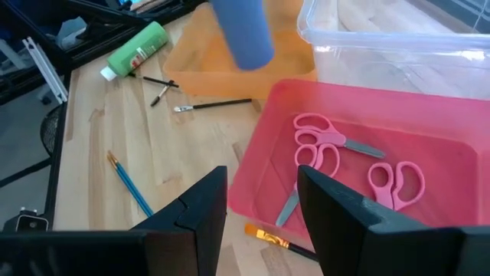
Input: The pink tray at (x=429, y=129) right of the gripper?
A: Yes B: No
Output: A
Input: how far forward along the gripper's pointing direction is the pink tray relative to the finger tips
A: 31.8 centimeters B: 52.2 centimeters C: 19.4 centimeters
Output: C
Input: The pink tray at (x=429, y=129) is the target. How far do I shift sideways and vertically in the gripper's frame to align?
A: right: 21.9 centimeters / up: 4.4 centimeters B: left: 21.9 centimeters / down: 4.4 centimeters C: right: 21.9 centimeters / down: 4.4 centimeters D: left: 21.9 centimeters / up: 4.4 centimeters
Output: C
